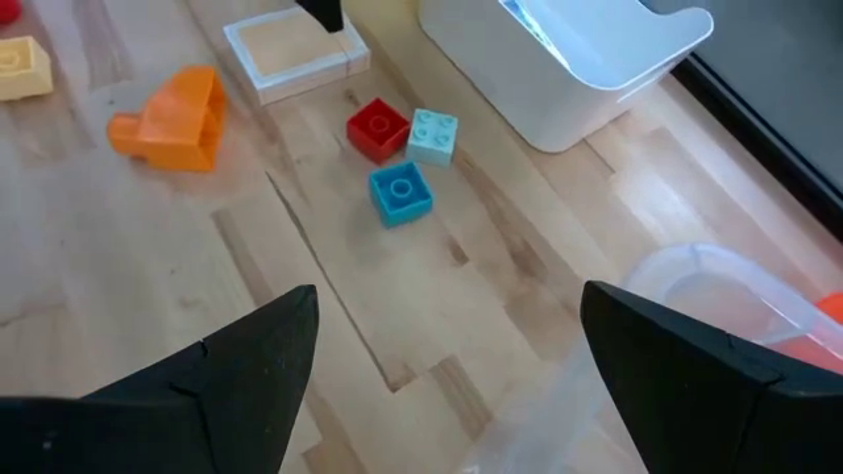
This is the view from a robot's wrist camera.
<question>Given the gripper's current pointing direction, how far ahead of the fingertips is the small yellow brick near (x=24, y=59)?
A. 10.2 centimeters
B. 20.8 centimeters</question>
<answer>B</answer>
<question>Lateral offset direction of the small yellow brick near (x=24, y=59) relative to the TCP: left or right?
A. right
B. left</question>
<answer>B</answer>
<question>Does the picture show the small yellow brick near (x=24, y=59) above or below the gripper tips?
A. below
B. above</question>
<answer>B</answer>
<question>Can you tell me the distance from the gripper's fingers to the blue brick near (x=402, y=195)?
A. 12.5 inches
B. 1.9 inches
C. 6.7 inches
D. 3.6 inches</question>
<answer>C</answer>
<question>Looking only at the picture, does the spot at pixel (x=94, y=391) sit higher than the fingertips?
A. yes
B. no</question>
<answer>B</answer>
